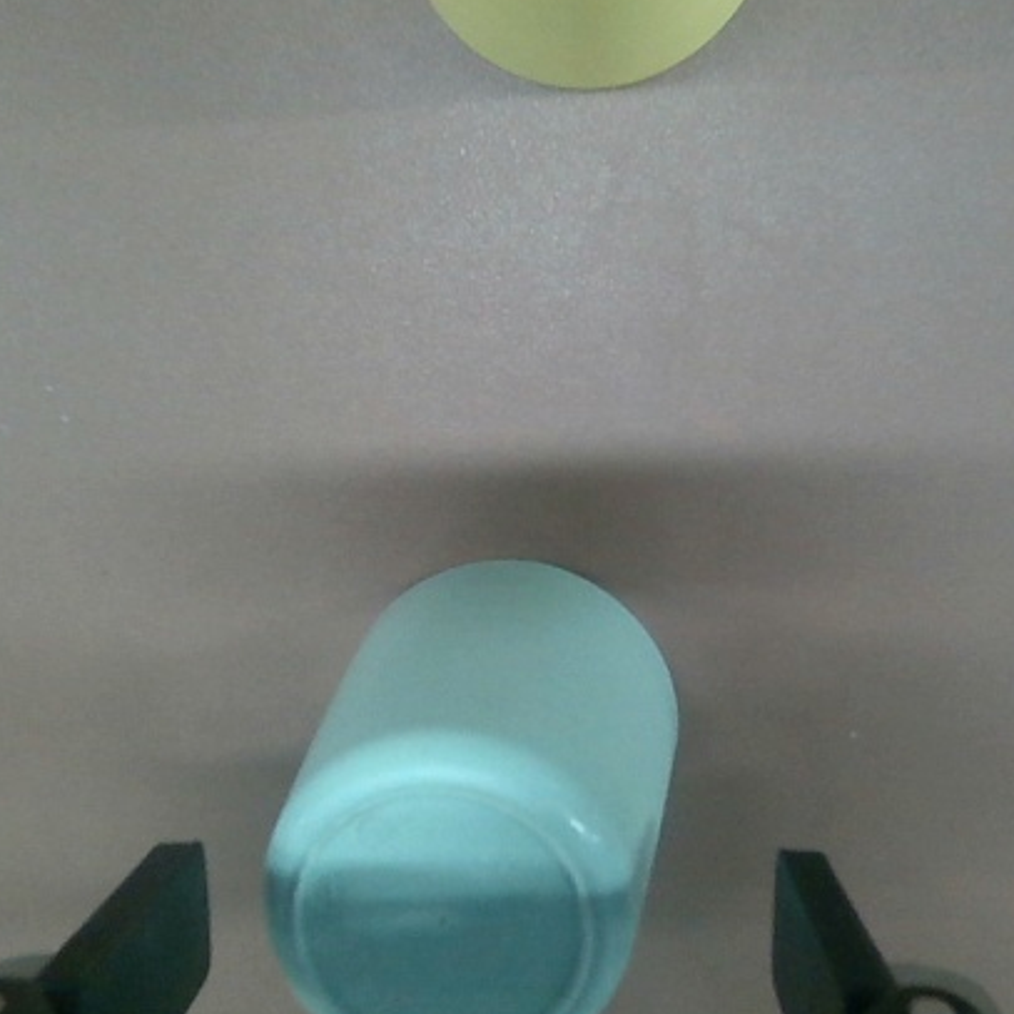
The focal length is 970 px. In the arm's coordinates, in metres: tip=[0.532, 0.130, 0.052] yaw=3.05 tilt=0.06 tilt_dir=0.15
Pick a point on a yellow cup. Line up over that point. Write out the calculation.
Yellow cup: at (584, 6)
Going straight down, the gripper lands at: (500, 873)
Offset right in the picture ≈ 0.016 m
Offset up in the picture ≈ 0.147 m
Picture right, in the arm's axes = (cos(yaw), sin(yaw)) = (cos(3.05), sin(3.05)) = (-0.996, 0.091)
Picture up, in the arm's axes = (-sin(yaw), cos(yaw)) = (-0.091, -0.996)
Move = offset right × picture right + offset up × picture up = 0.016 × (-0.996, 0.091) + 0.147 × (-0.091, -0.996) = (-0.029, -0.145) m
Target = tip + move = (0.532, 0.130) + (-0.029, -0.145) = (0.503, -0.015) m
Distance to move = √((-0.029)² + (-0.145)²) = 0.148 m
Lined up already (within 0.02 m)? 0.148 ≥ 0.02, so no
